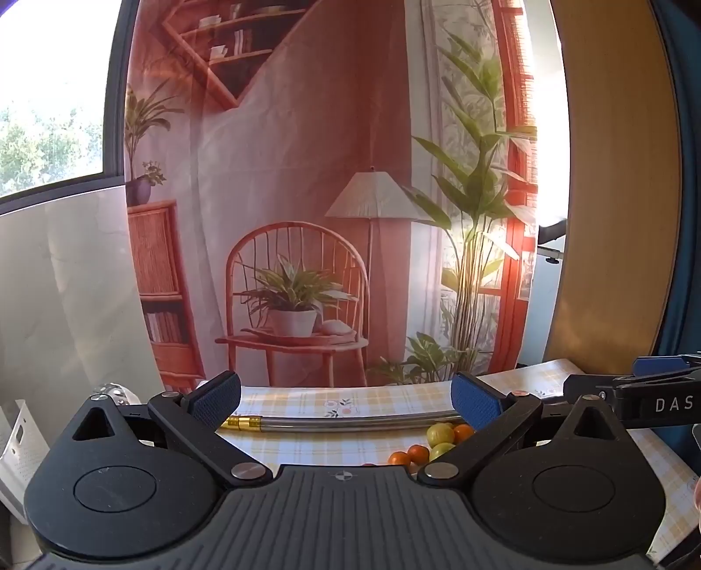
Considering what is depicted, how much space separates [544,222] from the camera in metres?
0.929

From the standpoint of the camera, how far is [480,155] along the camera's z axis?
2.511ft

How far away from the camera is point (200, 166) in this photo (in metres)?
0.794

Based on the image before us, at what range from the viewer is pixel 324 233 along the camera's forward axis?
852 mm

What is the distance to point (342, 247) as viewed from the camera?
865 millimetres

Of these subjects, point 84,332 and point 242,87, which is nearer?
point 242,87

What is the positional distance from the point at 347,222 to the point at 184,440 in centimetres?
80.7

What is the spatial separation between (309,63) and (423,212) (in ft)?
1.660

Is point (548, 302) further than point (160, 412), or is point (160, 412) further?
point (548, 302)

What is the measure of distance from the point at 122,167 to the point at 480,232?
1334 millimetres

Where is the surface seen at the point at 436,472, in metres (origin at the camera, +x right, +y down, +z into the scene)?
(0.019, 0.036, 0.059)

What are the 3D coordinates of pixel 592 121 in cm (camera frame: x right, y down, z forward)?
(59.8, -42.2, 53.4)

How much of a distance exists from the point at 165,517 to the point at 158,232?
0.991 m

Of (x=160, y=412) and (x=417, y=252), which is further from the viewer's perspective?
(x=417, y=252)

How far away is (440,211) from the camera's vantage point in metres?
0.824

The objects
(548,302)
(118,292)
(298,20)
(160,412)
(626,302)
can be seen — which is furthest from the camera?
(548,302)

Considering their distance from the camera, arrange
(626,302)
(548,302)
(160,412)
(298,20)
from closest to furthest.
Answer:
1. (160,412)
2. (626,302)
3. (298,20)
4. (548,302)

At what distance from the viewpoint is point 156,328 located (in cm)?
95.4

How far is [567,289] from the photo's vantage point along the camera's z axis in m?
0.709

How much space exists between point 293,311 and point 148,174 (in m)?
0.608

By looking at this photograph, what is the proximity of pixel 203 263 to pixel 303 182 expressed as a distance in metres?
0.370

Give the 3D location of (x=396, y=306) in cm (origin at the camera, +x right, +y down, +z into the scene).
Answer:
(14.8, 2.9, 92.4)

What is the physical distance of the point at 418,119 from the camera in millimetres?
742
